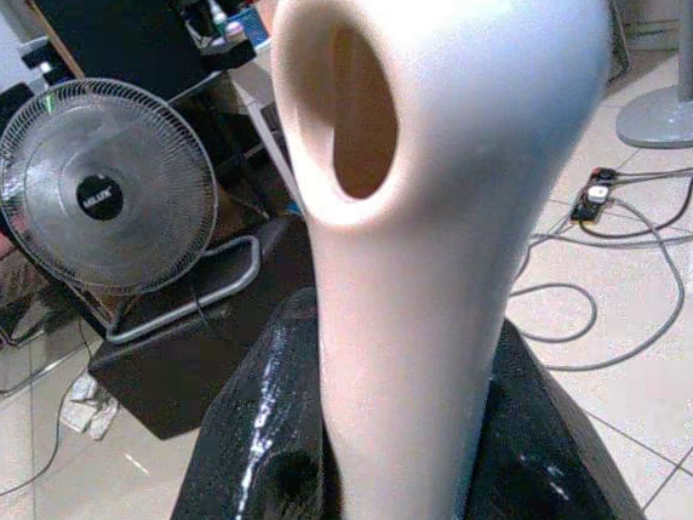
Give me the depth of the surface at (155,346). about 44.5 inches
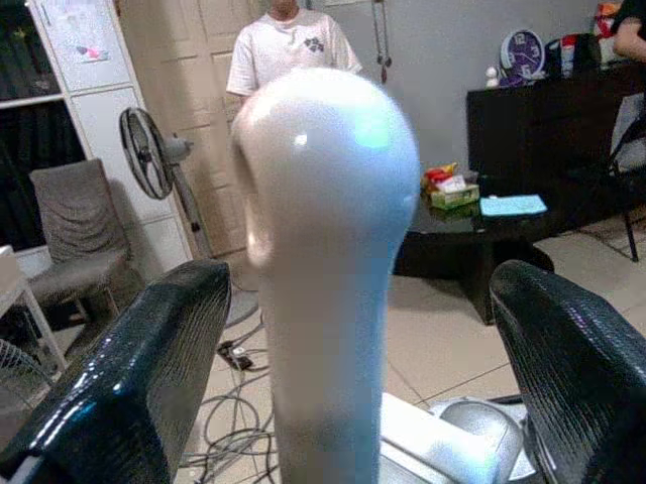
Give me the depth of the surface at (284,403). about 3.4 inches
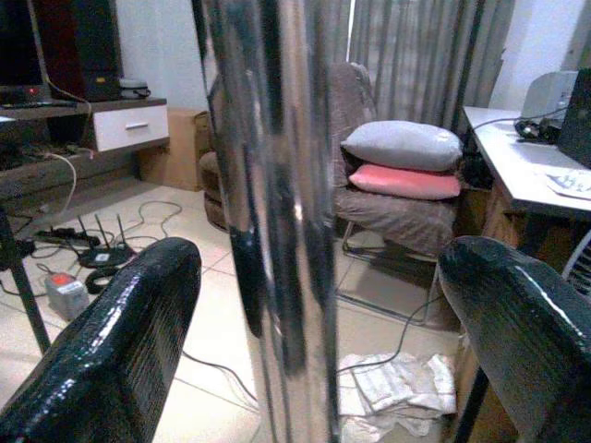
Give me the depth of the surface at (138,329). about 2.6 inches
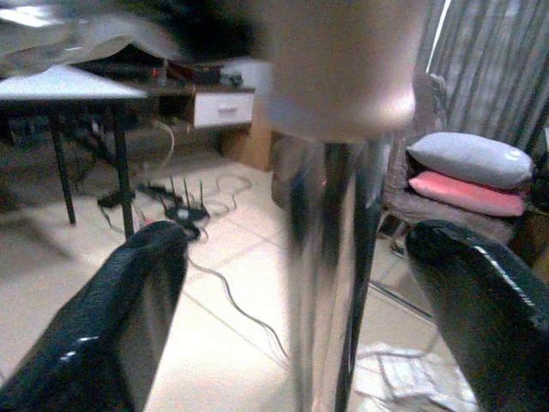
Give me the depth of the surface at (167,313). about 3.4 inches
